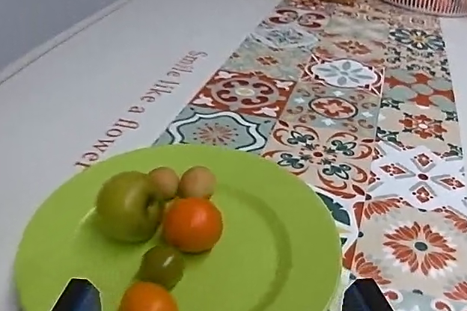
Operator: What does the green apple located at [129, 205] measure across (cm)?
Robot: The green apple located at [129, 205]: about 4.7 cm.
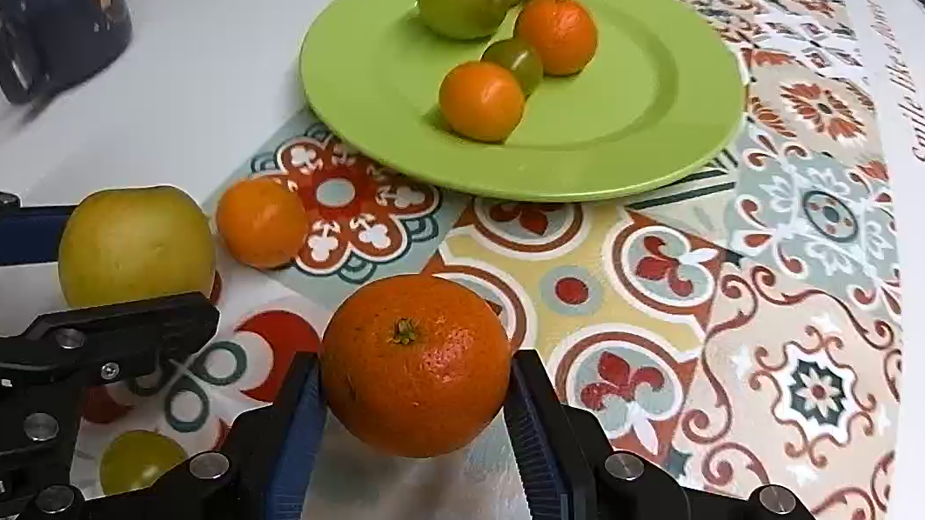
Operator: What does the small orange located at [482, 98] measure across (cm)?
Robot: The small orange located at [482, 98]: about 3.4 cm.
